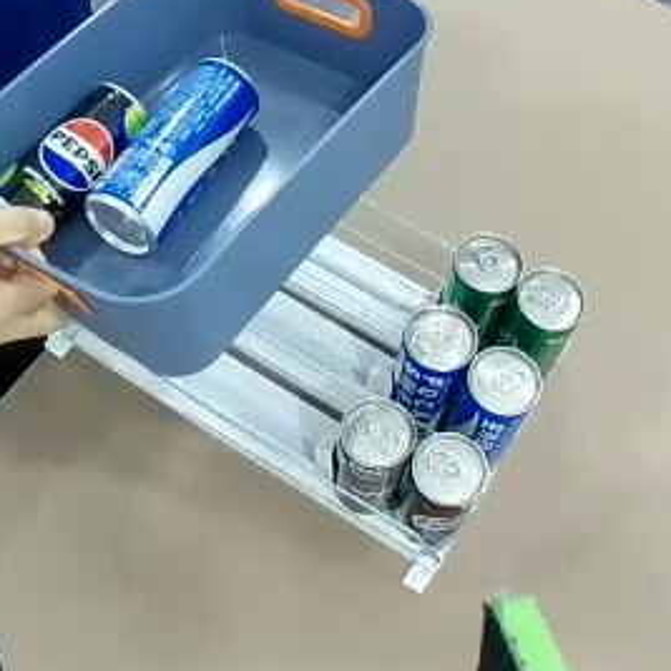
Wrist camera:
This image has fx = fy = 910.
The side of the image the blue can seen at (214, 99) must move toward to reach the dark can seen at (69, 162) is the left.
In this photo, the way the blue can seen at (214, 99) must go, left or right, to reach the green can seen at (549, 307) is right.
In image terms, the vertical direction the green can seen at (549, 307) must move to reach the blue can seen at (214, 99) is up.
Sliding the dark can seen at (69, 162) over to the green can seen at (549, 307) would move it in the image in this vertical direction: down.
